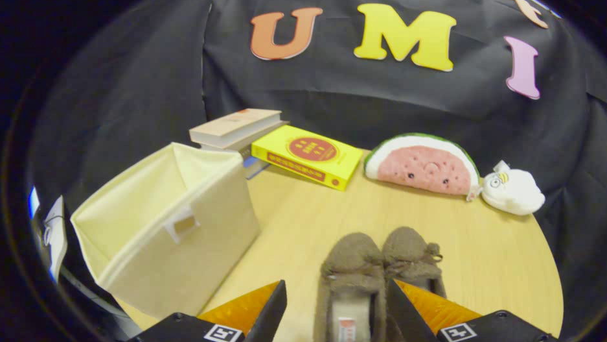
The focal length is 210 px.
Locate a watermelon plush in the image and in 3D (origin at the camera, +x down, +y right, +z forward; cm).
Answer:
(422, 165), at (-2.0, 26.4, 41.7)

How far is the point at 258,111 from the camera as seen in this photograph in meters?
0.733

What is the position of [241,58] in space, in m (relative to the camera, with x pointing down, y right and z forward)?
(-0.611, -0.319, 0.816)

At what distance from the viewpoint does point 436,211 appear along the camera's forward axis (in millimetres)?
386

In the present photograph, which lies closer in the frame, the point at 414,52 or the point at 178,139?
the point at 414,52

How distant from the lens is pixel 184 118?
899mm

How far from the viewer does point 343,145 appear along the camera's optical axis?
0.589 metres

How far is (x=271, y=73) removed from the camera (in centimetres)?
80.1

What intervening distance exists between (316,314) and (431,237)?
26.3 centimetres

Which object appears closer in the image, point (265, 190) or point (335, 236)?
point (335, 236)

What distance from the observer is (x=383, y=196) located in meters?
0.447

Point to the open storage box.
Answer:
(170, 230)

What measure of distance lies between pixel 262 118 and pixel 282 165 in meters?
0.242

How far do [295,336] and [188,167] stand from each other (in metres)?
0.333

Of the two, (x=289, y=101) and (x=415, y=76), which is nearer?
(x=415, y=76)

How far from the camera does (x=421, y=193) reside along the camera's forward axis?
17.98 inches

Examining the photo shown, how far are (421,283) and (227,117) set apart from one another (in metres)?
0.732

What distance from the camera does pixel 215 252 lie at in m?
0.233

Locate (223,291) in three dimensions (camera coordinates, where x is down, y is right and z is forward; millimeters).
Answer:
(187, -126, 234)
